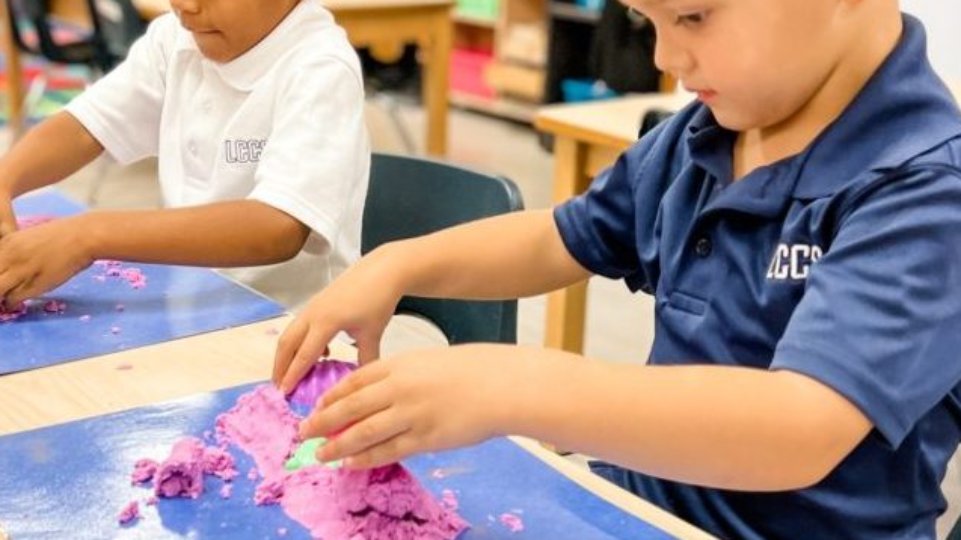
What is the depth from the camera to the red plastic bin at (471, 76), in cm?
533.2
